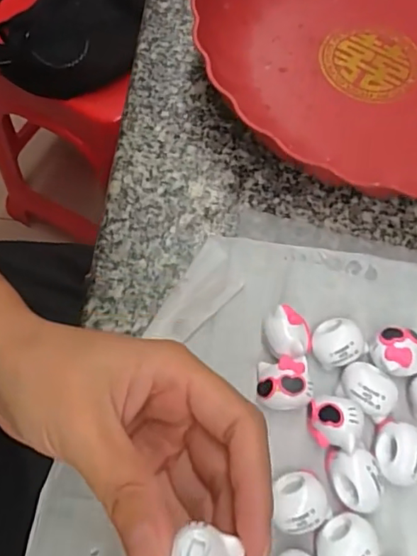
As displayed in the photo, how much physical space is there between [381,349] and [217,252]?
92 mm

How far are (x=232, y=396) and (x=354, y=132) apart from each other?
8.05 inches

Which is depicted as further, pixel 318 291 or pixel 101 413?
pixel 318 291

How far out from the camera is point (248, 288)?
11.33 inches

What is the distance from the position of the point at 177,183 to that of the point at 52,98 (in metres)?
0.407

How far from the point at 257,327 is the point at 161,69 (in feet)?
0.605

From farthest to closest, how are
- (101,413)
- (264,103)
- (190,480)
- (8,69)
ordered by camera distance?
(8,69), (264,103), (190,480), (101,413)

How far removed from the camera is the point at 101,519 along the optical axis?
25.5cm

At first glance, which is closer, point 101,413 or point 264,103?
point 101,413

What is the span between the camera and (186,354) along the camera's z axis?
0.674 ft

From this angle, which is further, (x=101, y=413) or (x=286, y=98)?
(x=286, y=98)

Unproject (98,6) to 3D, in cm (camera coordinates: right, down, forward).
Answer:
(-14.0, -34.6, 59.7)

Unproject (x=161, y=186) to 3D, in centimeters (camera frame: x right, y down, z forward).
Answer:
(-2.9, -5.8, 30.9)

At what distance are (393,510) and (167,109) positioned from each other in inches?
9.64

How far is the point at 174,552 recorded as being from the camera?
17.0cm

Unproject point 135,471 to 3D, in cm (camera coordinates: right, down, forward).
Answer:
(-2.4, 5.9, 18.2)

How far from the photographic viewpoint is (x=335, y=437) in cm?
25.4

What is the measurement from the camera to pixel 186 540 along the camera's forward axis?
173 mm

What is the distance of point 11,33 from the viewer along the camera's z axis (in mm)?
599

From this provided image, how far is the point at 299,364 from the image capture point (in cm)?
26.0

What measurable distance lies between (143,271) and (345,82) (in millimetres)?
185

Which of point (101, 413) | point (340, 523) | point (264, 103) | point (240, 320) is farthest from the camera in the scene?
point (264, 103)

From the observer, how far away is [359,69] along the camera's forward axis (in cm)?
33.7
